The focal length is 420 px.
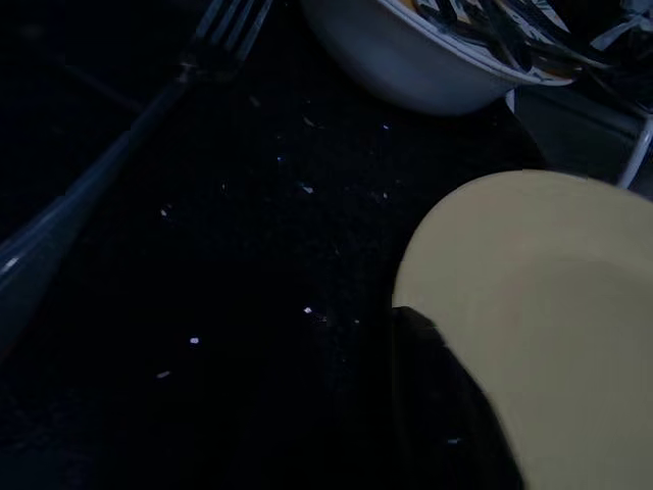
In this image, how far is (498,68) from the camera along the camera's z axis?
17.3 centimetres

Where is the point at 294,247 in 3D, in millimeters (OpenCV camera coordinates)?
(-12, 1, 136)

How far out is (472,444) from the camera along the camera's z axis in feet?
0.227

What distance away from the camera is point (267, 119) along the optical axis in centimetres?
16.1

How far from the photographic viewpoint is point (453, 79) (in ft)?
0.600

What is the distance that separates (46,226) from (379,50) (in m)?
0.141

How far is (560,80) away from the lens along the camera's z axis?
0.197 meters

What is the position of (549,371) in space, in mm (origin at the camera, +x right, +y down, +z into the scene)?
(76, 43, 141)

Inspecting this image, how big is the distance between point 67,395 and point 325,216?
0.305ft

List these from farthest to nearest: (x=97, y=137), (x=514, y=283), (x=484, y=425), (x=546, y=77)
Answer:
(x=546, y=77) → (x=514, y=283) → (x=97, y=137) → (x=484, y=425)

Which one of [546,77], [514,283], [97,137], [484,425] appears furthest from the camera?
[546,77]

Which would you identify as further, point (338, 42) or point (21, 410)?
point (338, 42)

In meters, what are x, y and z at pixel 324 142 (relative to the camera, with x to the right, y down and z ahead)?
(-0.002, -0.042, 0.171)

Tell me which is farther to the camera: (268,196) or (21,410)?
(268,196)

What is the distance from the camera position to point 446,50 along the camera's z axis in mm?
165

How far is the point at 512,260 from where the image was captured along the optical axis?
0.161 metres

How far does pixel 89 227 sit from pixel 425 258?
9.8 cm

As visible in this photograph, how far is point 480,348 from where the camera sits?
133mm

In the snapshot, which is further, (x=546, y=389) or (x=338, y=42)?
(x=338, y=42)

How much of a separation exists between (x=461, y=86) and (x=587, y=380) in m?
0.132

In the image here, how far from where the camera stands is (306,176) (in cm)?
15.6

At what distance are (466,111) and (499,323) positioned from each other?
125 millimetres

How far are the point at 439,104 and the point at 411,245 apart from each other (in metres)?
0.105
